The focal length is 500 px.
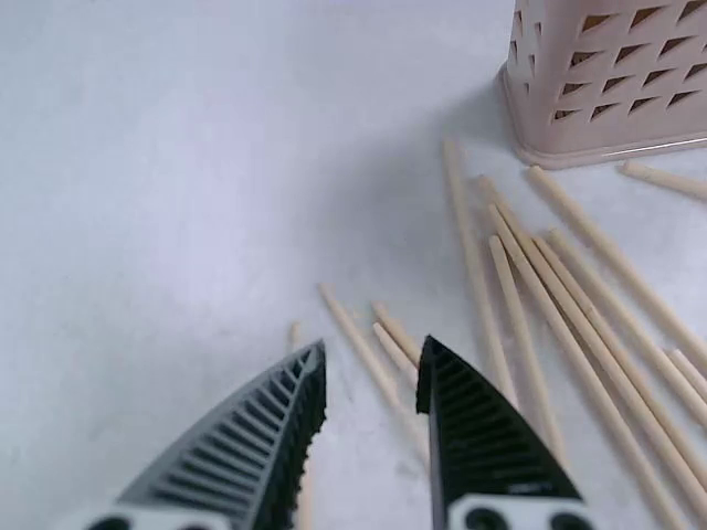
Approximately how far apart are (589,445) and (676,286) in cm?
7.1

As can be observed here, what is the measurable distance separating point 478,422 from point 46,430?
0.184m

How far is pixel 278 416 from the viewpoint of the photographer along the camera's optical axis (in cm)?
10.6

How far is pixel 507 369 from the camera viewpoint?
190mm

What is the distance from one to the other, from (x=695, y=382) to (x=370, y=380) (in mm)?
118

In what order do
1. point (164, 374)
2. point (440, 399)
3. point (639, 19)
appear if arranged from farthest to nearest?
point (164, 374), point (639, 19), point (440, 399)

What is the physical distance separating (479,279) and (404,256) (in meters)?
0.032

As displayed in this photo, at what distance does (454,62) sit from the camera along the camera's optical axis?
240mm

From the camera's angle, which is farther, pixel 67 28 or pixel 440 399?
pixel 67 28

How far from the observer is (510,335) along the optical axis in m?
0.194

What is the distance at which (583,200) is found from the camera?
210 mm

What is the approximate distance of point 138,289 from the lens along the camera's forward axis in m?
0.223

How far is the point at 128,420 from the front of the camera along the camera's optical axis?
0.202 m

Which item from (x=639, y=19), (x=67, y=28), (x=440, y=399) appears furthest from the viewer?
(x=67, y=28)

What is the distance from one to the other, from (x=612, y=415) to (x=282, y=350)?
0.409 ft

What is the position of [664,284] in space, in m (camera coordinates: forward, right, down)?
(0.195, 0.124, 0.010)

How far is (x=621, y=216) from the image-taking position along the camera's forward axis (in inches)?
8.09

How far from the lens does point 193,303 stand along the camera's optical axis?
0.217 m

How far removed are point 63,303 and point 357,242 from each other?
13.4cm

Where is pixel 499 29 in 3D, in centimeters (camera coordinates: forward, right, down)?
(24.3, 7.6, -11.1)

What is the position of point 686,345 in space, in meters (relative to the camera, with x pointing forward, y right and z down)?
(0.186, 0.127, 0.032)

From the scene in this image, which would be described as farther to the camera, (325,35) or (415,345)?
(325,35)

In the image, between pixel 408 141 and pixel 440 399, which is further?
pixel 408 141
